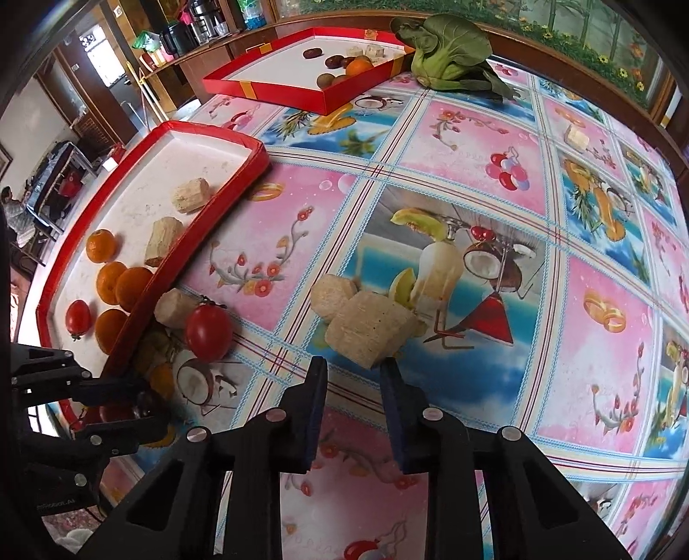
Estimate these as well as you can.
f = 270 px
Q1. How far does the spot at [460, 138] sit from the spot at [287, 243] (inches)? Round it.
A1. ~7 inches

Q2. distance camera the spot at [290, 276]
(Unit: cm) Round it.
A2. Roughly 16 centimetres from the viewpoint.

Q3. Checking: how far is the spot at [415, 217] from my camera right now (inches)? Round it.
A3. Roughly 7 inches from the viewpoint.

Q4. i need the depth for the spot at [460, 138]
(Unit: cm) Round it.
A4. Maybe 19 centimetres.

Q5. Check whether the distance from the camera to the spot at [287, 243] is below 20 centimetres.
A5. Yes

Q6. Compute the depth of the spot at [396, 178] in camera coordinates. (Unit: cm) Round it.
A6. Around 18 centimetres.

